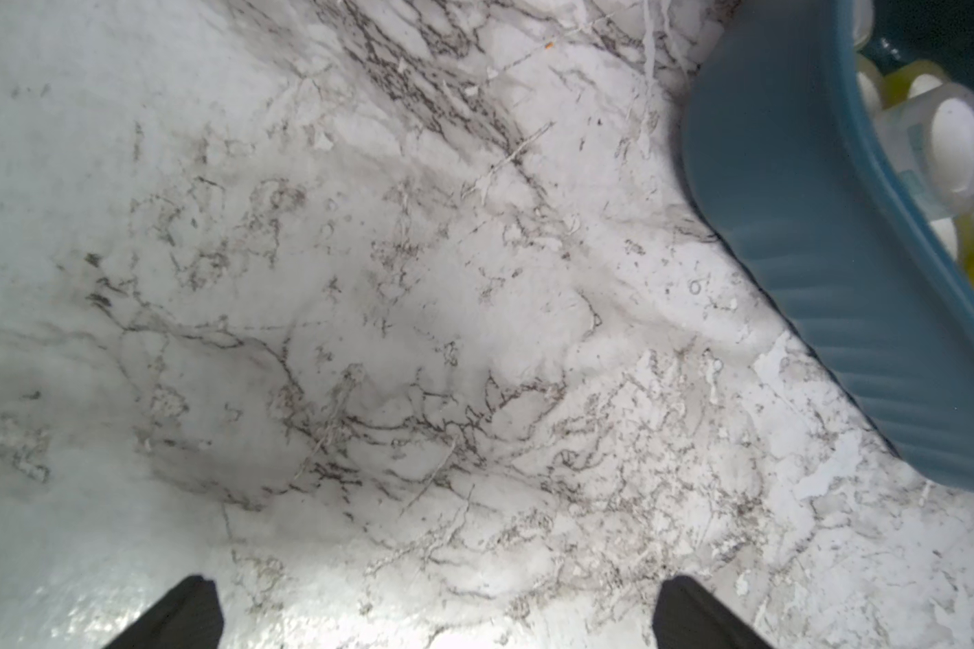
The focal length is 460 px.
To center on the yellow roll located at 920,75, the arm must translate right.
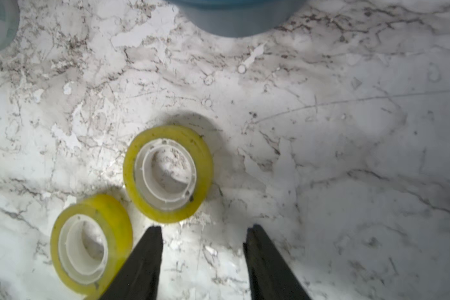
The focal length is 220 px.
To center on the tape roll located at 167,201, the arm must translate left.
